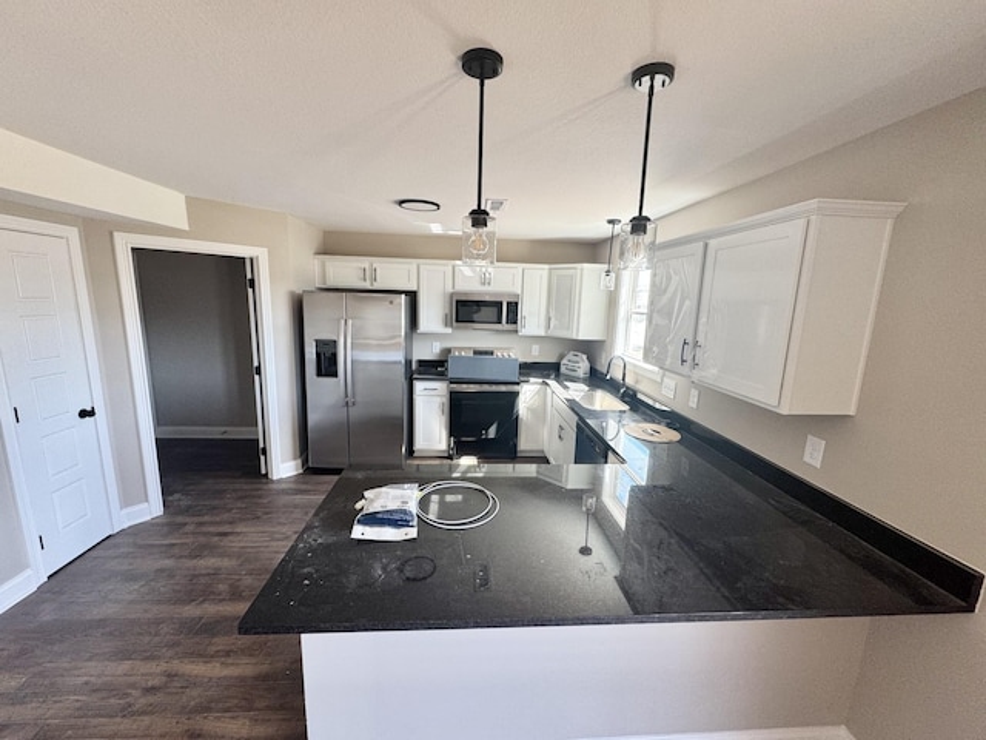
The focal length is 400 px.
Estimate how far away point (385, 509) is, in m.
1.438
